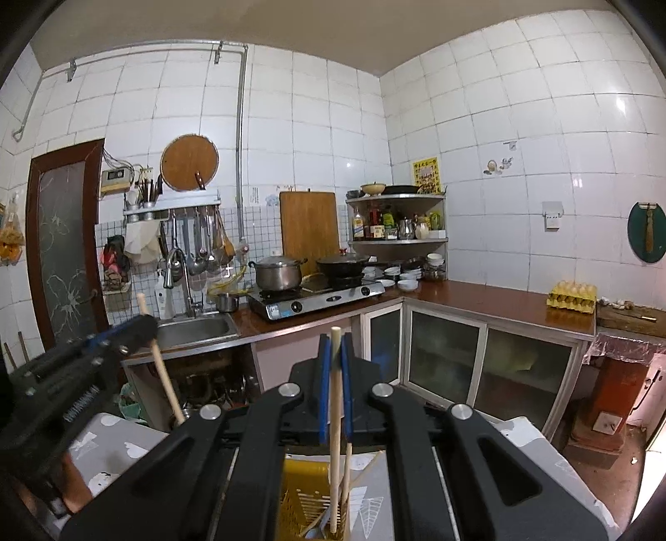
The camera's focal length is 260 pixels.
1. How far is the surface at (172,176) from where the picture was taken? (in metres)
Roughly 1.205 m from the viewpoint.
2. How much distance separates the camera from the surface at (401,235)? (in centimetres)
The camera is 178.3 cm from the surface at (401,235).
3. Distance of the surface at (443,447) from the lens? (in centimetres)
Roughly 6.0 cm.
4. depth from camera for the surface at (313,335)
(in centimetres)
Depth: 123.5 cm.
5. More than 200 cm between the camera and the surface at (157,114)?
nope
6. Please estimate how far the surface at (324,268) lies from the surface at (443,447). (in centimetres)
That's roughly 143.2 cm.
